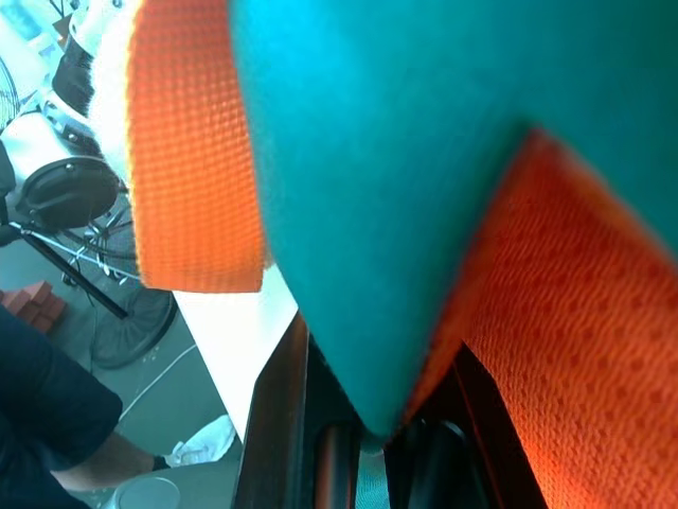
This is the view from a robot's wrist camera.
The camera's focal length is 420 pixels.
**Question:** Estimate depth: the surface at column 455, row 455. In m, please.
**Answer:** 0.06 m.

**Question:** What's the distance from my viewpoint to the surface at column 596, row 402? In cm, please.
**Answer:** Estimated at 7 cm.

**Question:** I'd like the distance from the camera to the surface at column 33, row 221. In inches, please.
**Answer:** Depth: 11 in.

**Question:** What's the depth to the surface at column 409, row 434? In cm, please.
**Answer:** Approximately 6 cm.

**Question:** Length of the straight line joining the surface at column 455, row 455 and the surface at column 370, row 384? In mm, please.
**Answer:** It's about 15 mm.

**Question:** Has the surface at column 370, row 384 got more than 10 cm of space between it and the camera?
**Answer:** No.

